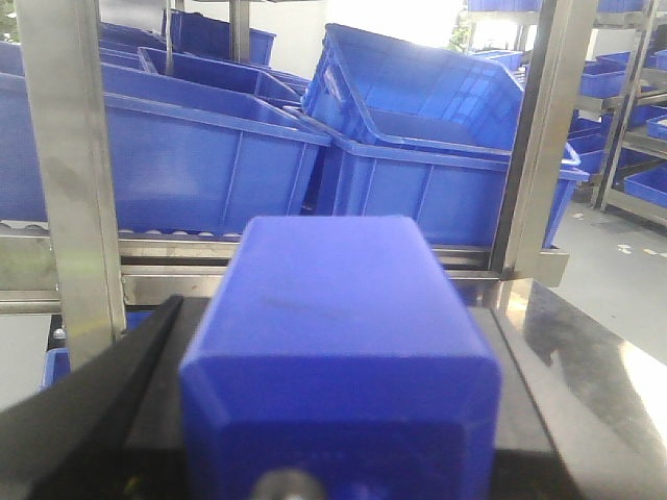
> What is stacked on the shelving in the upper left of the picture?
Blue plastic bins are stacked there.
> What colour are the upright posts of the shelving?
Silver
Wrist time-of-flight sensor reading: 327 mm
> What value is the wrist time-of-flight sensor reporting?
The wrist time-of-flight sensor is reporting 327 mm.
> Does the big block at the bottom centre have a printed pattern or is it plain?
Plain, with no pattern
> how far away is point (76,127) from the camera in this shot
Use cm.
Depth: 49.8 centimeters.
